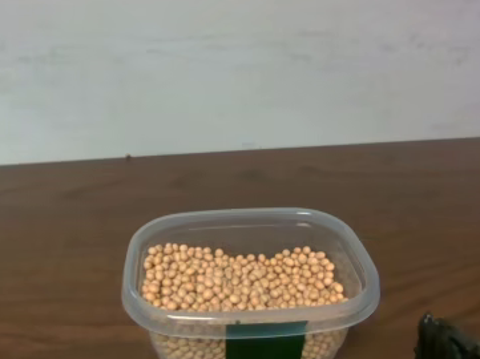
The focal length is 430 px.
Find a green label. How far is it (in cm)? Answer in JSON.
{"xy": [263, 358], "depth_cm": 26.4}
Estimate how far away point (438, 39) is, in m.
0.544
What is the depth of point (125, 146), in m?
0.609
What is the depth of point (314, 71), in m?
0.561
